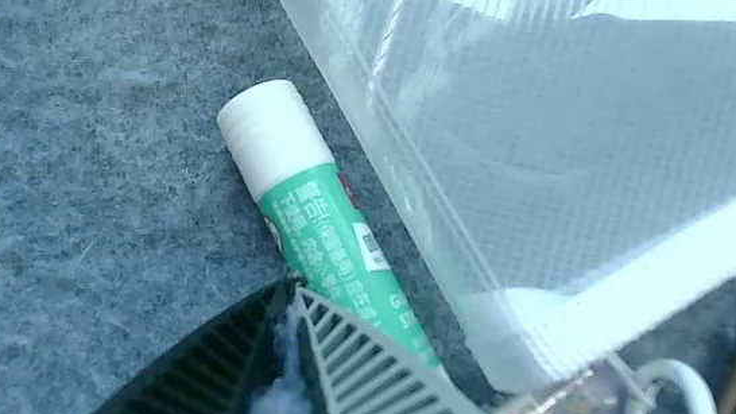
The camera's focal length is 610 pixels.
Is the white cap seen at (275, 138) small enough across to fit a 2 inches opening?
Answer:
yep
